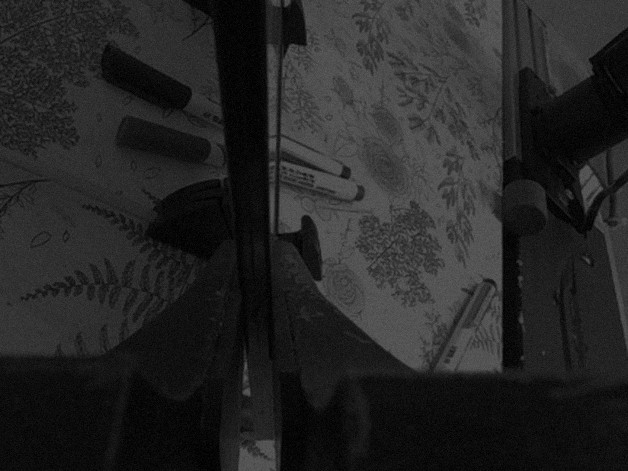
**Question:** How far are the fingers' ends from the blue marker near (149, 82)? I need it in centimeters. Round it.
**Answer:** 14 cm in a straight line.

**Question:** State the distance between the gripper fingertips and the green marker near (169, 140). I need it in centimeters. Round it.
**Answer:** Close to 12 cm.

